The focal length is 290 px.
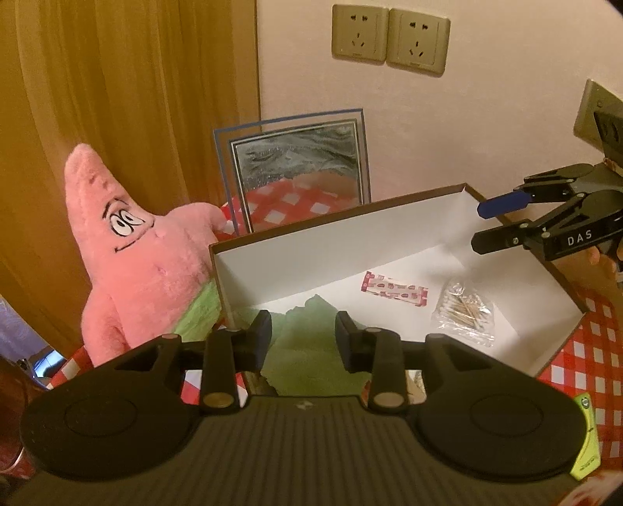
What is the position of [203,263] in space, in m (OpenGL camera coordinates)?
(-0.095, -0.016, -0.261)

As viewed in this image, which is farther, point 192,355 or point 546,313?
point 546,313

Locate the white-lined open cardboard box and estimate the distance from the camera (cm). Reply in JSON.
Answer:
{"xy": [389, 249], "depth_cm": 37.9}

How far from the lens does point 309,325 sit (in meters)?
0.28

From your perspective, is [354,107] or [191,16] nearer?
[191,16]

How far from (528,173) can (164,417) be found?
484 millimetres

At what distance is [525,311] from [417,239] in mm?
188

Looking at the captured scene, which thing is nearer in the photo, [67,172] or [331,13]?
[67,172]

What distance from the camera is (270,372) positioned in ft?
0.81

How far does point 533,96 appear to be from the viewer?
10.27 inches

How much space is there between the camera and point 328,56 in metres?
0.38

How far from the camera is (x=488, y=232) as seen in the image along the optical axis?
0.20 m

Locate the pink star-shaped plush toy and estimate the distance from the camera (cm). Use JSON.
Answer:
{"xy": [132, 249], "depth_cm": 23.1}

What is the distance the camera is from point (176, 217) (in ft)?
0.97

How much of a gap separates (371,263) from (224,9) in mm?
433

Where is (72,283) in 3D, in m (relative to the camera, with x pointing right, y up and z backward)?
(-0.280, -0.045, -0.266)

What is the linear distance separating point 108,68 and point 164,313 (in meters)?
0.27

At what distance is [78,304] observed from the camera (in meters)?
0.28

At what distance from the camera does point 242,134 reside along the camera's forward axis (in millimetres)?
340
